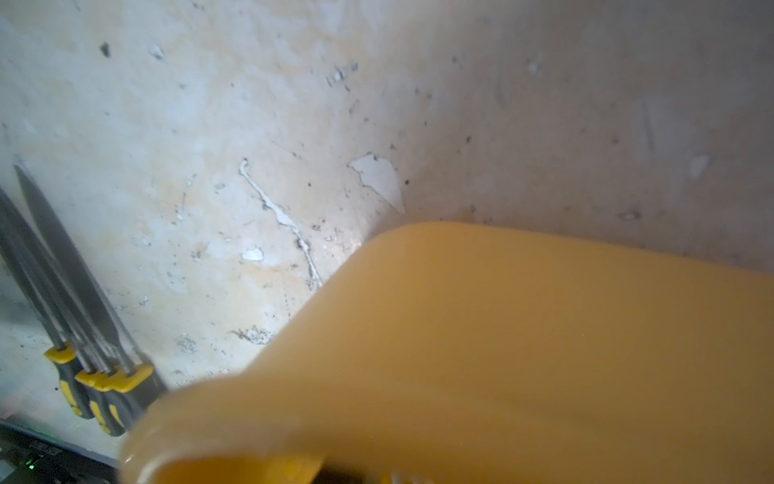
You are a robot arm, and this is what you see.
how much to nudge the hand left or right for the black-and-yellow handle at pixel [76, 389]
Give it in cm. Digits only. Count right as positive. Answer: -21.6
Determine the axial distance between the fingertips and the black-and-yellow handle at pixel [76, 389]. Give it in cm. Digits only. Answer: 5.5
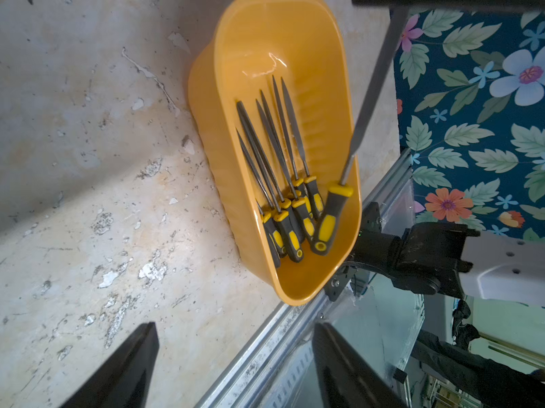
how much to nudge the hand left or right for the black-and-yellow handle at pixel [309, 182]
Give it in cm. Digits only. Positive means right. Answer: 8.9
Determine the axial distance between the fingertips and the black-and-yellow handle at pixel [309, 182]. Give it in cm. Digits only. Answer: 21.0
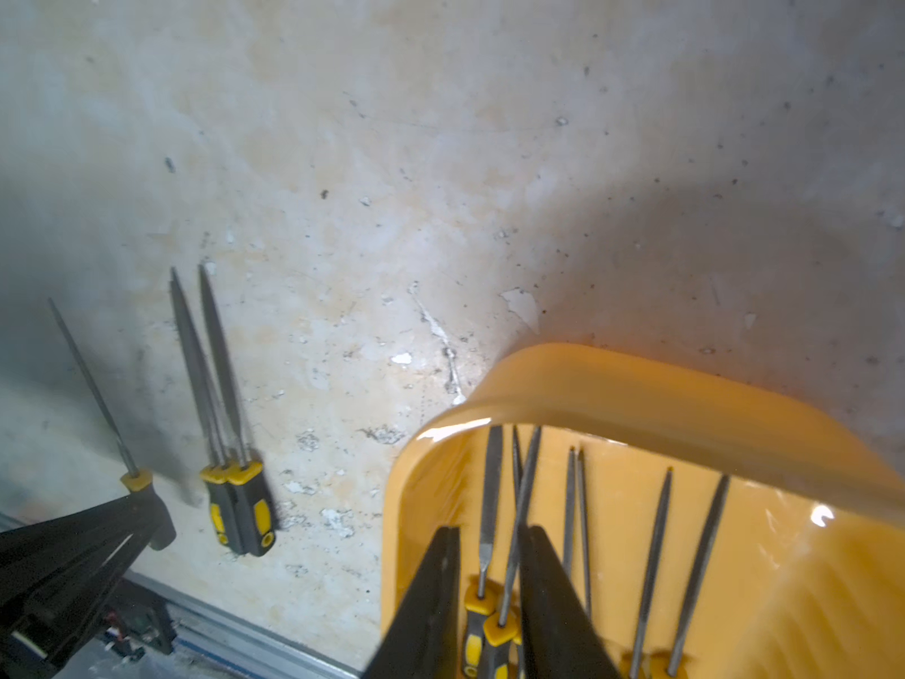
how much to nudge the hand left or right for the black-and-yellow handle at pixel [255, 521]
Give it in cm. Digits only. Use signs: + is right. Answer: -14.1
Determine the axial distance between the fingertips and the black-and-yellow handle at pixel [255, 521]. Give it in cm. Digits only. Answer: 9.9
